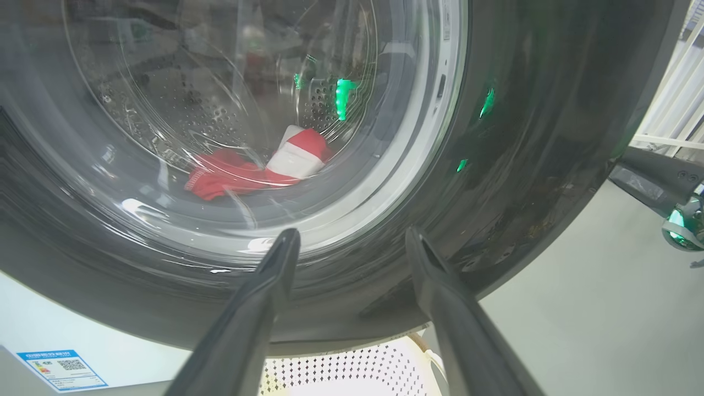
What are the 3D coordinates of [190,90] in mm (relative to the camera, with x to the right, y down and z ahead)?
(-178, -134, 287)

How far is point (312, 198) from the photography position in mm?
313

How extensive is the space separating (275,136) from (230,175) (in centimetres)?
7.2

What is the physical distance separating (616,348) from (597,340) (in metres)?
0.044

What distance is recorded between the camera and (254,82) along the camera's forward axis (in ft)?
0.981

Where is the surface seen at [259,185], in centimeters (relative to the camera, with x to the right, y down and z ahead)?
(-11.2, -3.2, 32.2)

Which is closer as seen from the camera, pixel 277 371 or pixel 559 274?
pixel 277 371

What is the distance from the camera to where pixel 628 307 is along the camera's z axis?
2.292 ft

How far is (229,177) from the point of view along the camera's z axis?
309 millimetres

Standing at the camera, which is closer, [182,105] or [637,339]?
[182,105]

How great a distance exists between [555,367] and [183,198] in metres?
0.734

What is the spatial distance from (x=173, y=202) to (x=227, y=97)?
132 mm

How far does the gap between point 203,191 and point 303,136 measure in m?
0.133

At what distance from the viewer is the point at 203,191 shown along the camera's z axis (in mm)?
292

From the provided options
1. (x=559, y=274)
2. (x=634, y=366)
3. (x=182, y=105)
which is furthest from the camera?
(x=559, y=274)

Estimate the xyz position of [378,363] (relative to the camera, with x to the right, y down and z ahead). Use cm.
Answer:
(4.3, 25.6, 44.6)

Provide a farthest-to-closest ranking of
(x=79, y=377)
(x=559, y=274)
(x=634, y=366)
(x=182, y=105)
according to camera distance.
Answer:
(x=559, y=274)
(x=634, y=366)
(x=79, y=377)
(x=182, y=105)

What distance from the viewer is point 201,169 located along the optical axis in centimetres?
30.0

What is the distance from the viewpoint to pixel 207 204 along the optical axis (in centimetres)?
28.8

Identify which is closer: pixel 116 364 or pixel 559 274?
pixel 116 364

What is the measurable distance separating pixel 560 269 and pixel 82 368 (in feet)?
3.669

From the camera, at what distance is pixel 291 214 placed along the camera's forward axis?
0.308m

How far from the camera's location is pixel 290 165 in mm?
335
